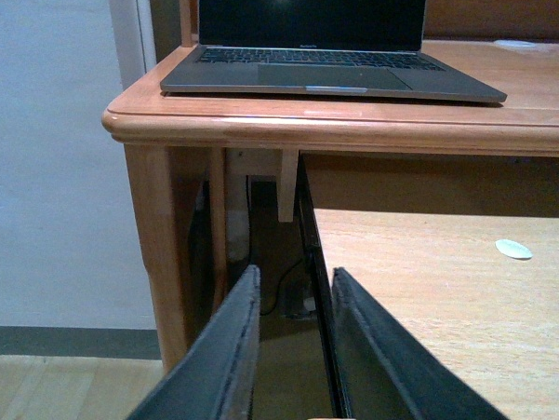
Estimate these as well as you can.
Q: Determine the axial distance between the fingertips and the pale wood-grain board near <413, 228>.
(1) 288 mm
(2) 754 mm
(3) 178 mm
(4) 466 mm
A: 3
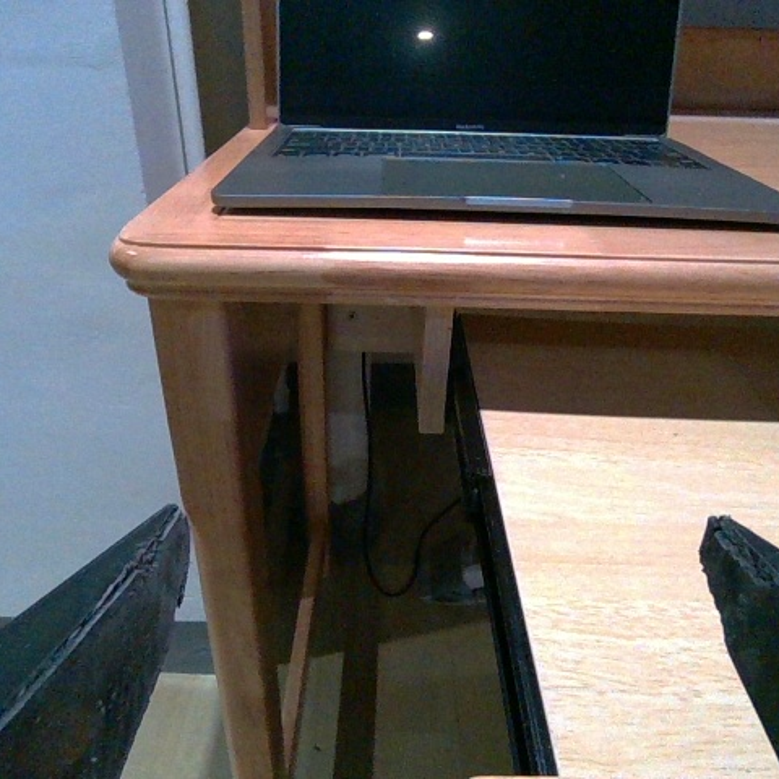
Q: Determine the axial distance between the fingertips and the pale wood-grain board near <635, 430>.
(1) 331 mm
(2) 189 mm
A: 2
